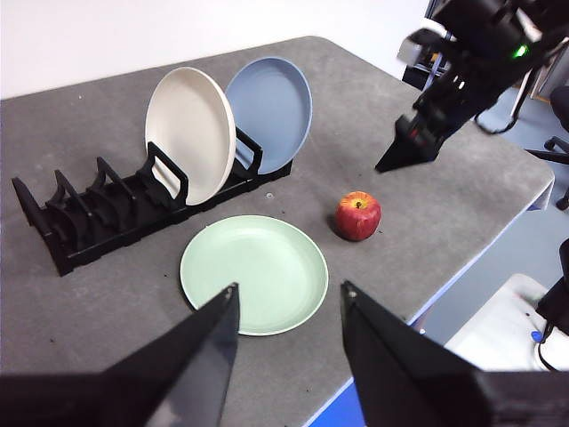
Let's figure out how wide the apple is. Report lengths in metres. 0.066
